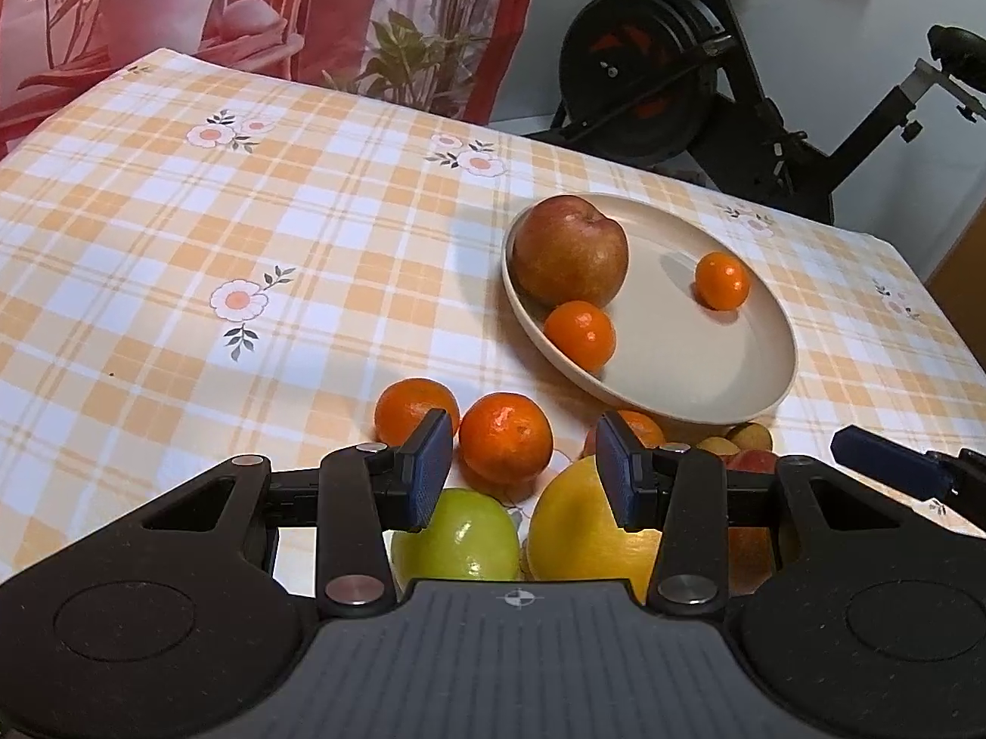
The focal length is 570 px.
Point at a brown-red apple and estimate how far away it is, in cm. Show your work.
Pixel: (571, 251)
Endpoints: (510, 252), (628, 254)
Apparent span = sqrt((628 - 510)**2 + (254 - 252)**2) = 118 px
Actual span ~ 6.5 cm
Depth = focal length * actual span / apparent span = 570 * 6.5 / 118 = 31.4 cm
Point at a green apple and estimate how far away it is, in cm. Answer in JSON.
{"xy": [457, 542], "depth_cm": 17.0}
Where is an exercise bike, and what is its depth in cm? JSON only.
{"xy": [722, 81], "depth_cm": 124.9}
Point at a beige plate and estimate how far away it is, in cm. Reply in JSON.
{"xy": [714, 375], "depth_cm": 32.5}
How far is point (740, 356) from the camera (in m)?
0.34
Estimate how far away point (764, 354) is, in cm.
34.0
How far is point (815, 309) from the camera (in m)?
0.42
